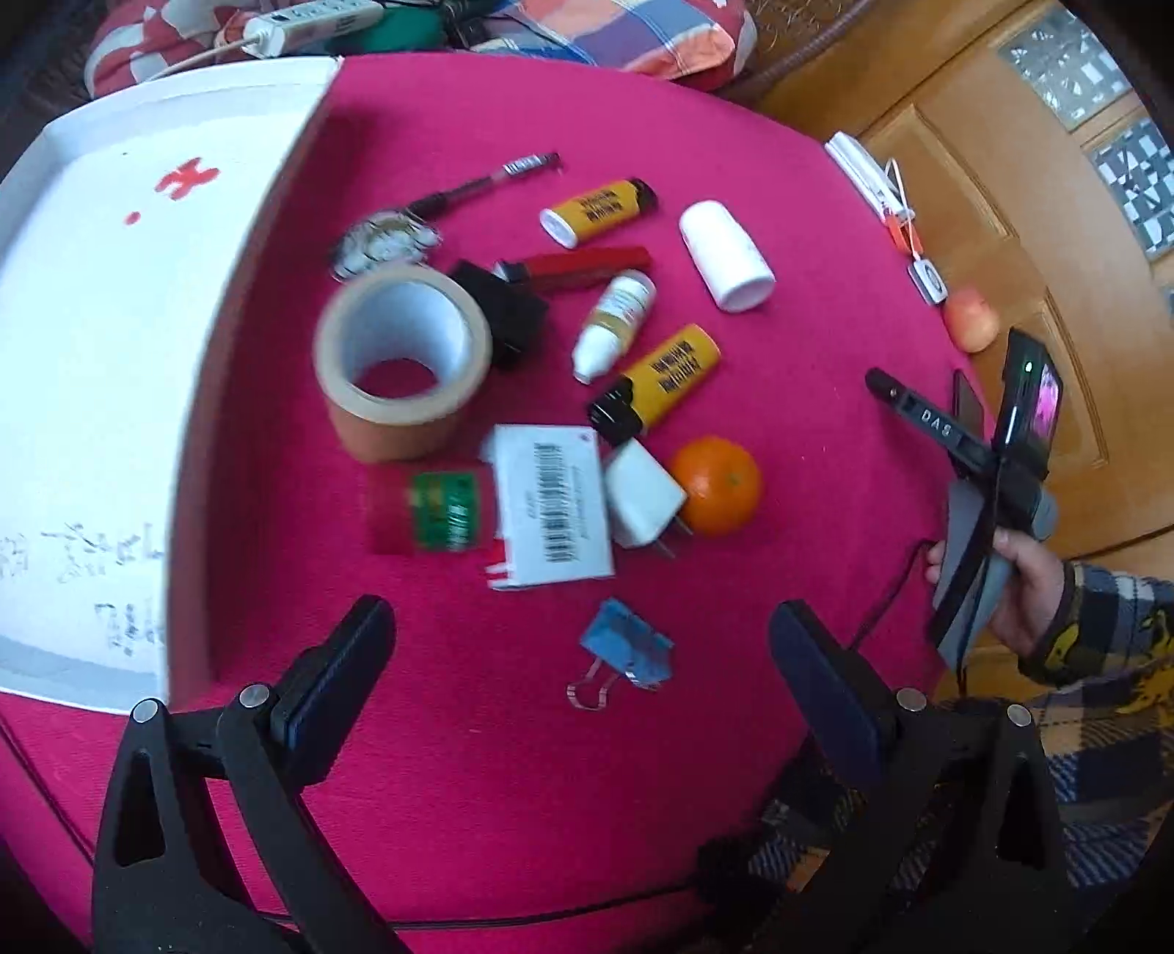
Against the white bottle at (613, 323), is the tape roll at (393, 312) positioned right or left in this shot?

left

Compared with 4.4 cm, is the white bottle narrower? (yes/no)

yes

